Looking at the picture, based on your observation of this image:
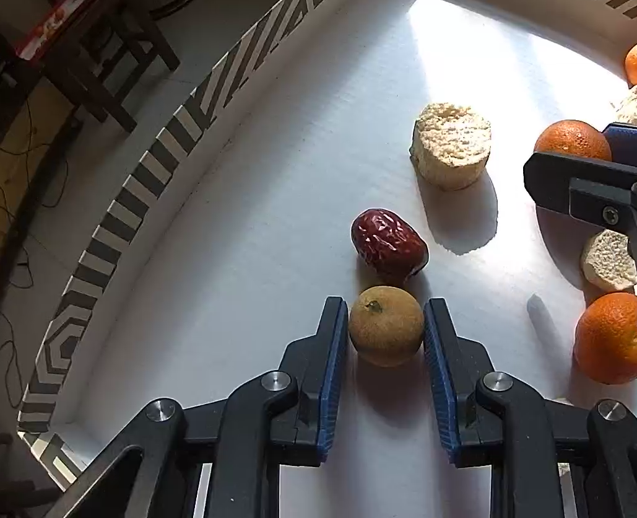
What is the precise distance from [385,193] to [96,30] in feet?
5.939

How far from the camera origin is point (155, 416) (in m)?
0.071

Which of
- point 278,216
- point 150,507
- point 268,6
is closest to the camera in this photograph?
point 150,507

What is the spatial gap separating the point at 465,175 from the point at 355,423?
9.6cm

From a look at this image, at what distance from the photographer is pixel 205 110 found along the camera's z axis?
5.19 inches

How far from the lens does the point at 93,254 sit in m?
0.116

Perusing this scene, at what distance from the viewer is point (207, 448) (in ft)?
0.240

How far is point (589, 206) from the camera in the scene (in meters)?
0.079

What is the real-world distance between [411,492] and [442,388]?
61mm

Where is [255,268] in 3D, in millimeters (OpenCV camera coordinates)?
(-24, 4, 142)

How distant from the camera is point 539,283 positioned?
12.5cm

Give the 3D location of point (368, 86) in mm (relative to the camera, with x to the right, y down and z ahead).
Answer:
(21, -76, 155)

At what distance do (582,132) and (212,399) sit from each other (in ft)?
0.553

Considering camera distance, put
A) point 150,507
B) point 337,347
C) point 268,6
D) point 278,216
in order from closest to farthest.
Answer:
1. point 150,507
2. point 337,347
3. point 278,216
4. point 268,6

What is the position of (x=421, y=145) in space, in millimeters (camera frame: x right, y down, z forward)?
(36, -40, 127)

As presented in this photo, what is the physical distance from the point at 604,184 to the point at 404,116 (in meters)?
0.091

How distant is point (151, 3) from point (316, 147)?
1.823m

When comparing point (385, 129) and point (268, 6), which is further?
point (268, 6)

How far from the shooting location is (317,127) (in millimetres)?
153

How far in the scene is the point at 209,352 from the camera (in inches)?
5.41

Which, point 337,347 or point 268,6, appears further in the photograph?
point 268,6

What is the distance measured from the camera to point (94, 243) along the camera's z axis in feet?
0.374

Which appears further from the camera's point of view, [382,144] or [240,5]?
[240,5]
